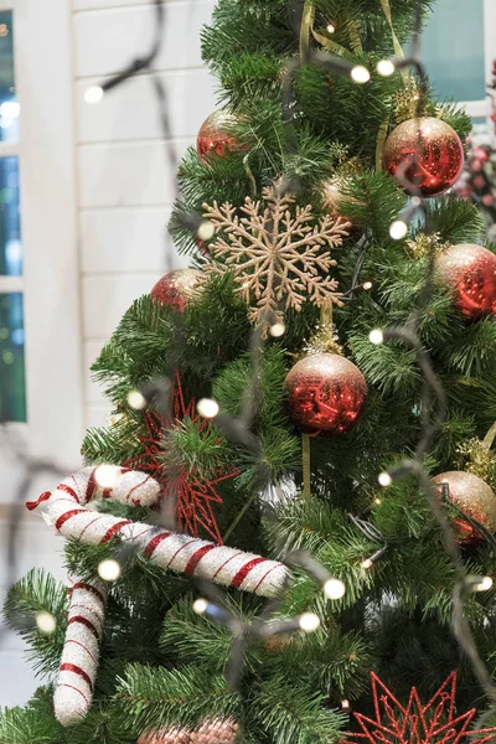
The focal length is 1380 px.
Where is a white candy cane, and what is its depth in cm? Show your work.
Location: (154, 537)
Endpoints: (47, 492), (280, 587)
Span in the image = √((280 - 47)² + (587 - 492)²) = 252 px
True span ≈ 24.7 cm
Distance from the camera = focal length × true span / span in the image = 1380 × 24.7 / 252 = 135.3 cm
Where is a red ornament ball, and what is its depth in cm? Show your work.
Location: (325, 393)
Endpoints: (323, 433), (327, 354)
Span in the image = √((327 - 323)² + (433 - 354)²) = 79 px
True span ≈ 7.6 cm
Distance from the camera = focal length × true span / span in the image = 1380 × 7.6 / 79 = 132.8 cm
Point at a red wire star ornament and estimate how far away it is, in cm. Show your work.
Location: (176, 478)
Endpoints: (175, 372), (220, 543)
Span in the image = √((220 - 175)² + (543 - 372)²) = 177 px
True span ≈ 17.7 cm
Distance from the camera = focal length × true span / span in the image = 1380 × 17.7 / 177 = 138.0 cm
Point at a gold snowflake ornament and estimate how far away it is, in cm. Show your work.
Location: (275, 252)
Endpoints: (203, 205), (339, 295)
Span in the image = √((339 - 203)² + (295 - 205)²) = 163 px
True span ≈ 15.9 cm
Distance from the camera = focal length × true span / span in the image = 1380 × 15.9 / 163 = 134.6 cm
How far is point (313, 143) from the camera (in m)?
1.373
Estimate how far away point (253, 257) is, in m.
1.350
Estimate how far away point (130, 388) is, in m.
1.417
